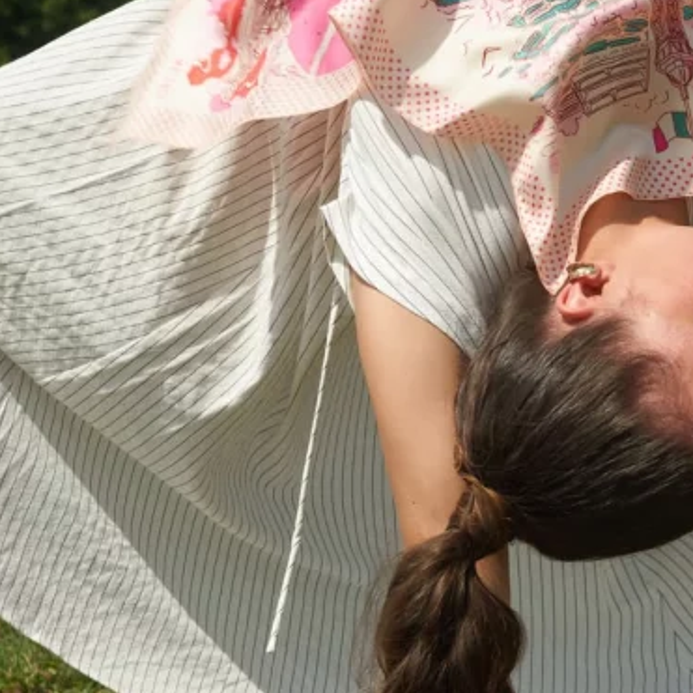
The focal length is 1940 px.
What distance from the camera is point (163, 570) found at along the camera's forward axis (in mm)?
3332

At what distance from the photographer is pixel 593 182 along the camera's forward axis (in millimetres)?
2497

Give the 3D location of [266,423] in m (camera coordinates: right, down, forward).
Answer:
(-0.13, 0.12, 3.10)

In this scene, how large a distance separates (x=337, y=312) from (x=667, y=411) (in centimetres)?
80

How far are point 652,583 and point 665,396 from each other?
94 cm

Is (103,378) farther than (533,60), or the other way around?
(103,378)

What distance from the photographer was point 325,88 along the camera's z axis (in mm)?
2682

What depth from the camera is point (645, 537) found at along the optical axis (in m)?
2.36

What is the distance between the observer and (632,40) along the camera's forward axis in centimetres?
252

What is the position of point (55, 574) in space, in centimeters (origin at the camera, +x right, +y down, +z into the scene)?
(-49, 38, 328)

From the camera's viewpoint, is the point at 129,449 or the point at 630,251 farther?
the point at 129,449

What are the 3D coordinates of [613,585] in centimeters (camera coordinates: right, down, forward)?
(44, 39, 317)

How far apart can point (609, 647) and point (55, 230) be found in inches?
43.9

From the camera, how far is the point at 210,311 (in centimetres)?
302

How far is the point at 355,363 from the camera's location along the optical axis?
9.82 ft

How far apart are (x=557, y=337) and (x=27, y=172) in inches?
41.7

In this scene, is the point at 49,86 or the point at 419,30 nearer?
the point at 419,30

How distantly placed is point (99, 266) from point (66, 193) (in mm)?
126

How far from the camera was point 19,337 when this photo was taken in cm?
311

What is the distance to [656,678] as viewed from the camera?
3.11 m

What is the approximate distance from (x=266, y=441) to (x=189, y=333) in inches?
9.0
